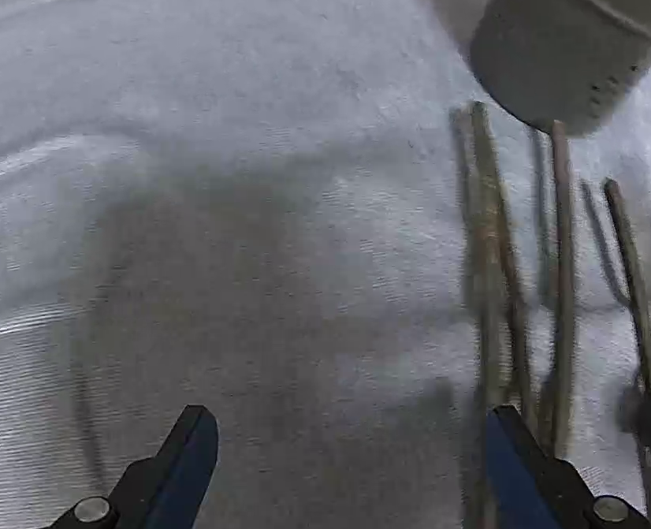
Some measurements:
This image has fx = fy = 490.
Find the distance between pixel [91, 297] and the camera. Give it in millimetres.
Roughly 146mm
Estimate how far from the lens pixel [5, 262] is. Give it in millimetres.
Roughly 147mm
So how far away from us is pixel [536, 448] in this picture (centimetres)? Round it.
Roughly 9cm
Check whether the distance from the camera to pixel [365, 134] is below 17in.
Yes
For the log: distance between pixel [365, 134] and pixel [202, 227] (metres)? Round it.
Roughly 0.07m
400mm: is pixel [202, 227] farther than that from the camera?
No
